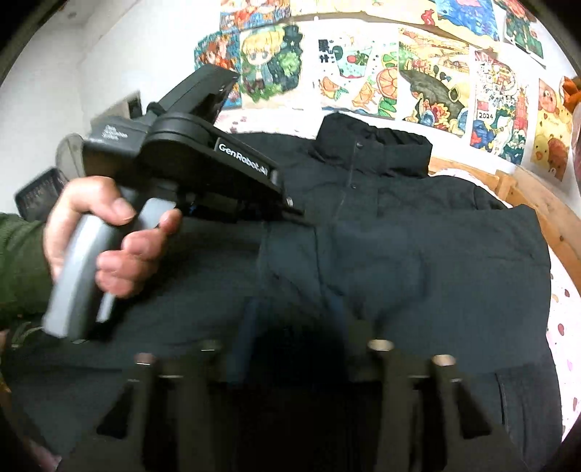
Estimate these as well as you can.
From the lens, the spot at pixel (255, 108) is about 73.4cm away.
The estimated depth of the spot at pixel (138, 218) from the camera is 11.1cm.
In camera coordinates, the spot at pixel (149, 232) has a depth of 11.1cm.
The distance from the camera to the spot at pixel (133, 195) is 10.7cm.
